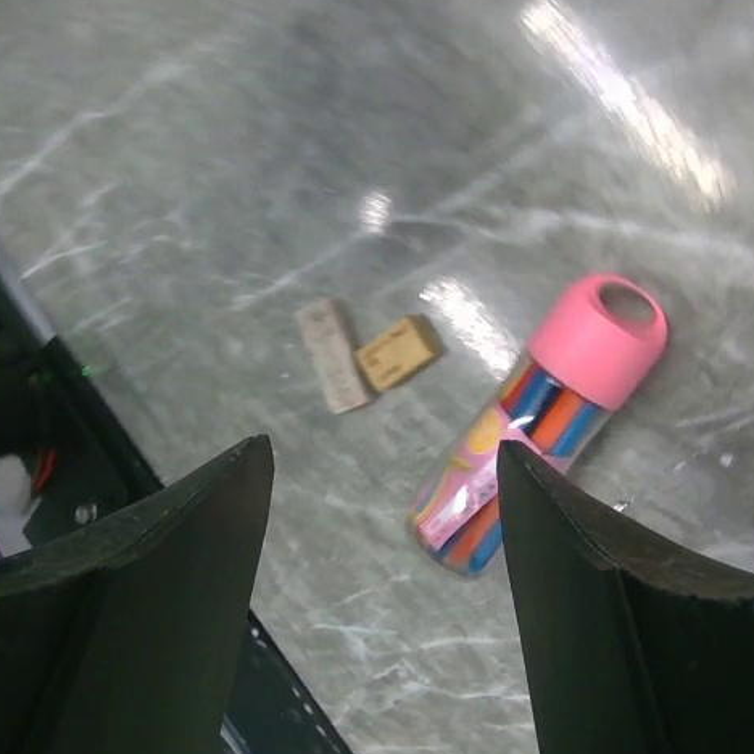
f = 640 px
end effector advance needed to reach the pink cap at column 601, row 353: 67 millimeters
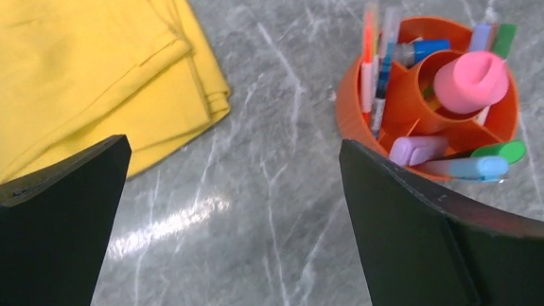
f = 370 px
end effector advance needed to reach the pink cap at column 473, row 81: 101 millimeters
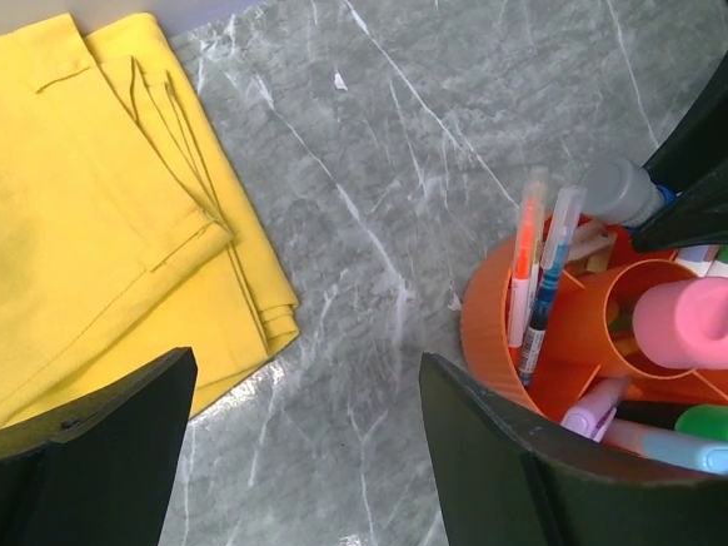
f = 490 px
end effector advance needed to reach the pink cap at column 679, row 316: 54 millimeters
